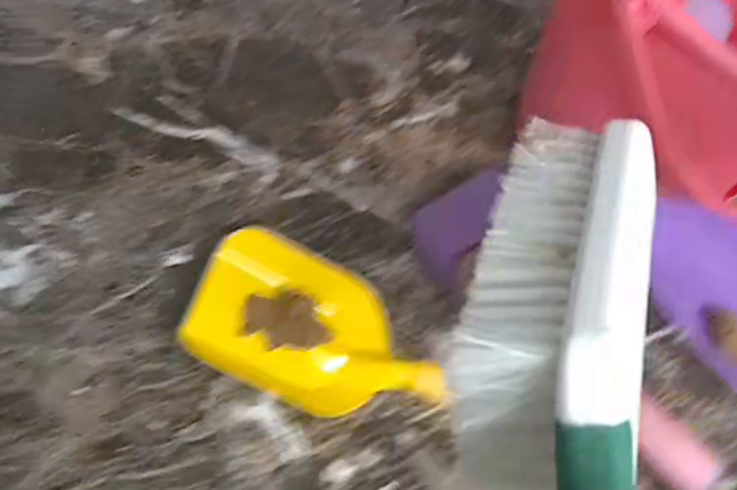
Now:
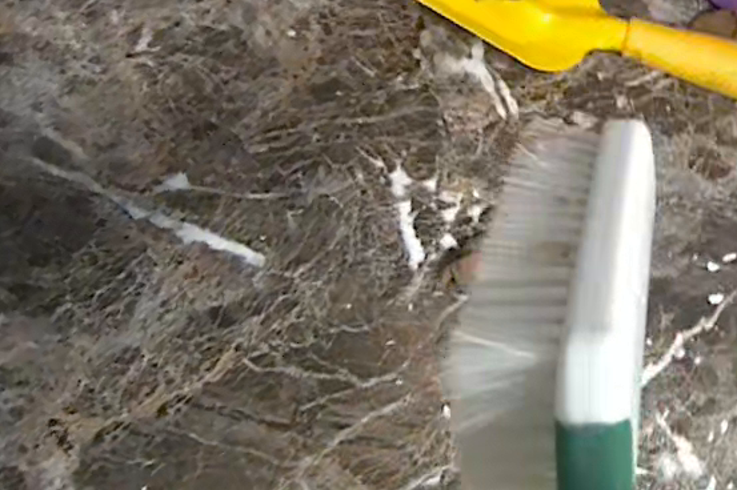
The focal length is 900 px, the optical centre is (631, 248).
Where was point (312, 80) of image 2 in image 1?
[96, 438]
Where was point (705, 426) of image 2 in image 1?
out of view
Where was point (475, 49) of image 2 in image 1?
[264, 396]
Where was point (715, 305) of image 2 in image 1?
out of view
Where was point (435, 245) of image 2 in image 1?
out of view
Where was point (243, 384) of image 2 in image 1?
out of view
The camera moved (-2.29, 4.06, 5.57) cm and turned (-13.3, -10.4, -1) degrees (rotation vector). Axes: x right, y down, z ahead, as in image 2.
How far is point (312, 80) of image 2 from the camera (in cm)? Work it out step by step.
Same point in image 1: (96, 438)
Lens distortion: small, but non-square pixels can throw off triangulation
Depth by eye ≈ 35.1 cm
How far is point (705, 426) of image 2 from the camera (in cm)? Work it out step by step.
Same point in image 1: out of view, so can't triangulate
Depth by eye ≈ 35.5 cm
